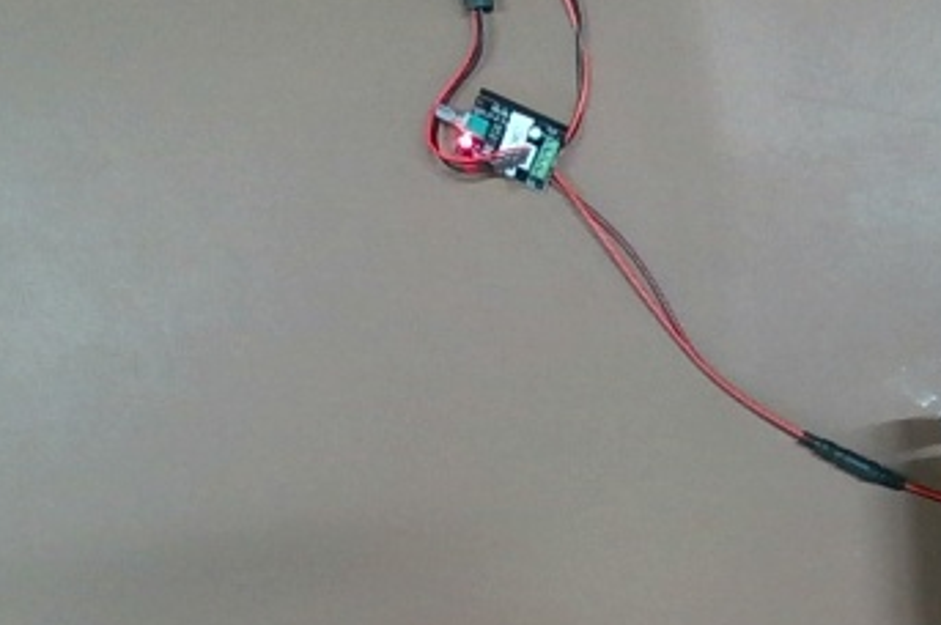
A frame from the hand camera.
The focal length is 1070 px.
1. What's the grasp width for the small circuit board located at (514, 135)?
It measures about 3.4cm.
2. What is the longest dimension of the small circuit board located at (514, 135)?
About 5.1cm.
